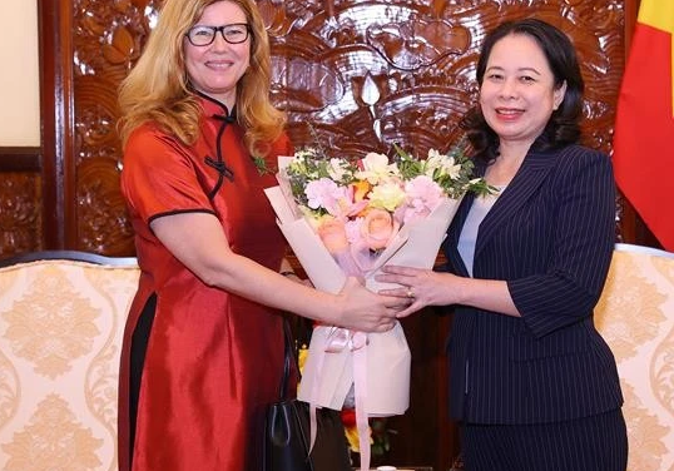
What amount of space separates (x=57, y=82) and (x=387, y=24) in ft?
3.49

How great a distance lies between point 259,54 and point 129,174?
0.41 metres

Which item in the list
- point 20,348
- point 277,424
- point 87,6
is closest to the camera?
point 277,424

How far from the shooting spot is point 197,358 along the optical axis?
2.12 m

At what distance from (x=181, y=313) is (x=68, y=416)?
77 cm

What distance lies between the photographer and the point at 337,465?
84.3 inches

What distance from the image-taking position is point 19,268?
9.13ft

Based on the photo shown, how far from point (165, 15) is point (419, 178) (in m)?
0.61

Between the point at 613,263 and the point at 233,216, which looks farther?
the point at 613,263

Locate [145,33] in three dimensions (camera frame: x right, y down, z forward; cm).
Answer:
(-61, -64, 359)

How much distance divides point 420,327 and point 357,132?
65 cm

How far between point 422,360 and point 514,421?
1.48m

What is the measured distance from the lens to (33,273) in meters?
2.78

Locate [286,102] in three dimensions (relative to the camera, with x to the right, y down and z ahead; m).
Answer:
(-0.16, -0.42, 3.58)

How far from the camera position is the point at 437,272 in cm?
220

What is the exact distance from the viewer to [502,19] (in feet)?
11.6

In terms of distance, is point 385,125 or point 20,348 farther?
point 385,125

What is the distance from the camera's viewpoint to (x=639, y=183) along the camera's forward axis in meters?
3.32

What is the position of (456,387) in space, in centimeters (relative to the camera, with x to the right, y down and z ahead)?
(24, 30, 222)

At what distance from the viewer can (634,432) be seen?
2806 mm

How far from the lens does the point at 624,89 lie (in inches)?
131

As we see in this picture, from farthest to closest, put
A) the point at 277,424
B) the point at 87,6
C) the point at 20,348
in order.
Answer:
the point at 87,6, the point at 20,348, the point at 277,424
